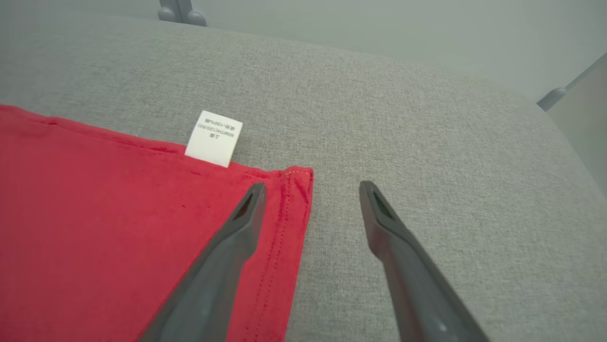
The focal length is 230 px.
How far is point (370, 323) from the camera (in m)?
0.122
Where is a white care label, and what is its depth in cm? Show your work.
Location: (213, 138)
Edge pixels: (206, 161), (221, 115)
Span in pixels = √((221 − 206)² + (161 − 115)²) = 48 px
Physical span ≈ 3.0 cm
Depth = focal length × physical span ÷ span in pixels = 230 × 3.0 ÷ 48 = 14.4 cm
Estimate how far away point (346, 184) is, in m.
0.163
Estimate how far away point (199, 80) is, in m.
0.198
